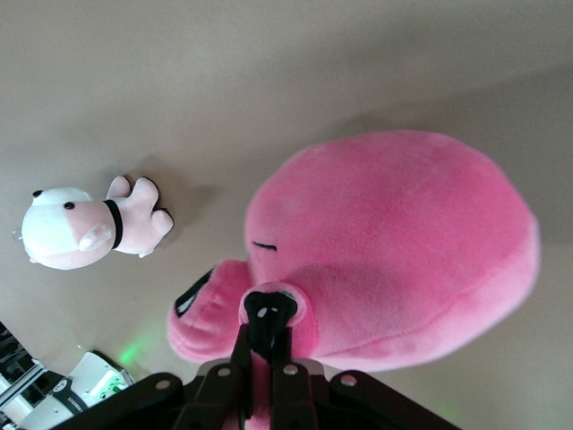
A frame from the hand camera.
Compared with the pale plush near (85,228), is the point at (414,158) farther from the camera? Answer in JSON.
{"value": false}
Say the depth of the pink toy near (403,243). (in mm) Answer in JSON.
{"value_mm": 193}
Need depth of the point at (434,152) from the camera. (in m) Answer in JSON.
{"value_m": 0.259}
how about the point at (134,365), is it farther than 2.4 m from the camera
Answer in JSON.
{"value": false}
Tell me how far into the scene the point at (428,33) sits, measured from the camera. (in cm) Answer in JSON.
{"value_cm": 28.4}
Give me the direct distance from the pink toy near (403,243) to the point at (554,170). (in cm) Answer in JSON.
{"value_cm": 20.2}
